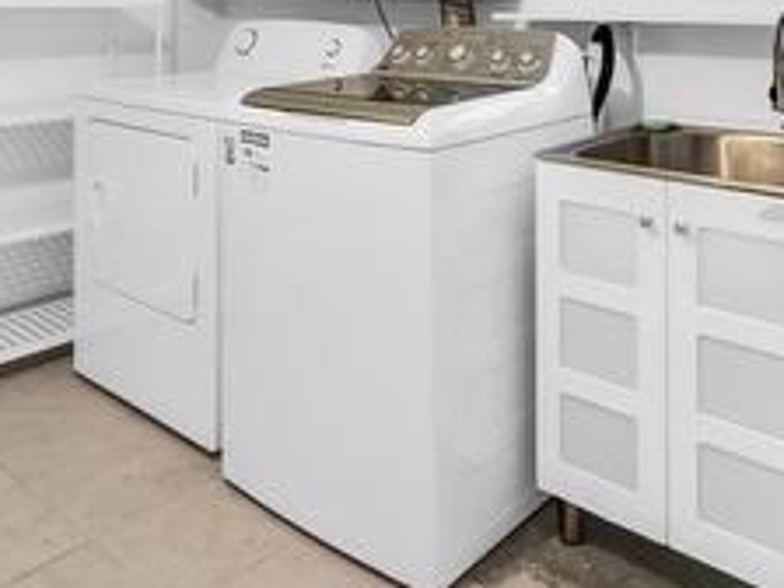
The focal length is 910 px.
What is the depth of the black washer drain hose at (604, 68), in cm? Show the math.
Edge pixels: (598, 23), (599, 122)
Physical size: about 27.8 cm
Apparent size = sqrt((599 - 598)^2 + (122 - 23)^2) = 99 px
Depth = focal length * physical size / apparent size = 910 * 27.8 / 99 = 255.5 cm
